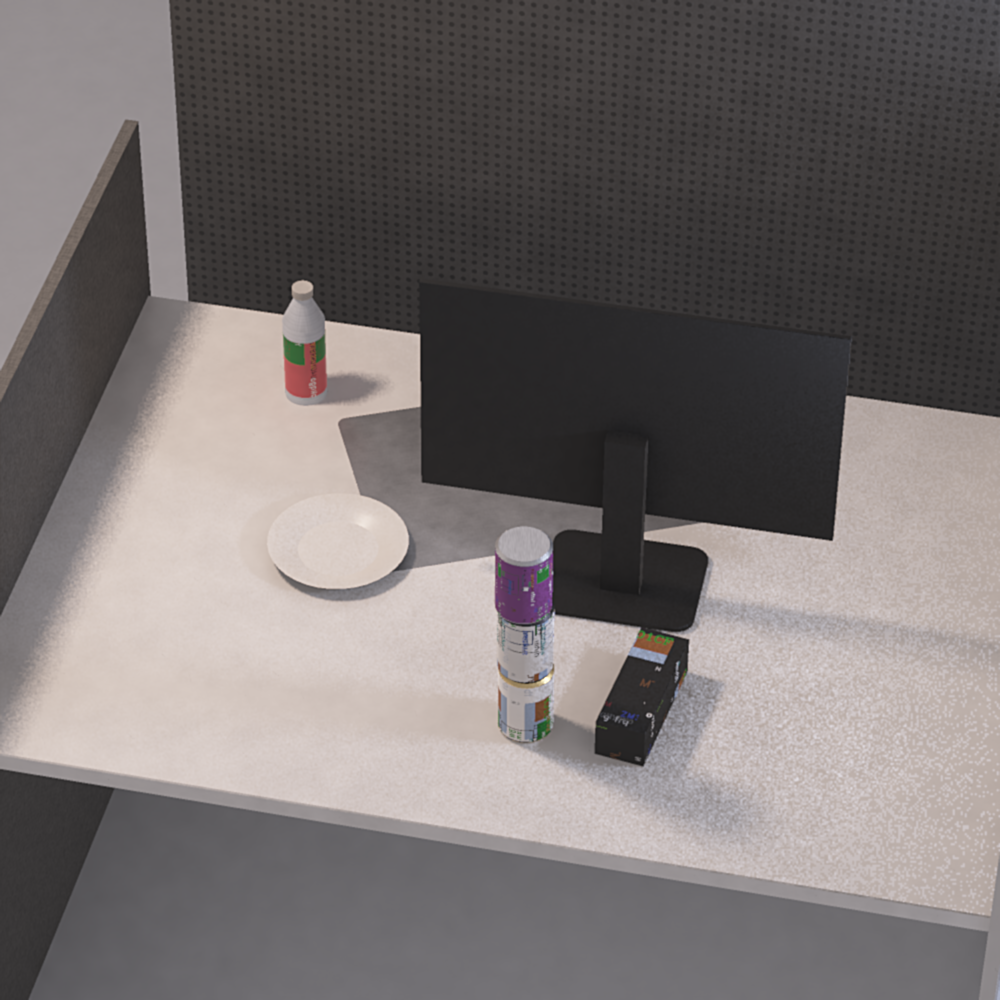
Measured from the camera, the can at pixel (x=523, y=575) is 470cm away.
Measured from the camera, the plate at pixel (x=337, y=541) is 520cm away.
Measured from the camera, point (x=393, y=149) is 565cm away.
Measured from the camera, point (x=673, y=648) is 496cm away.
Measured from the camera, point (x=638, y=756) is 487cm away.
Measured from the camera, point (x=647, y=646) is 496cm away.
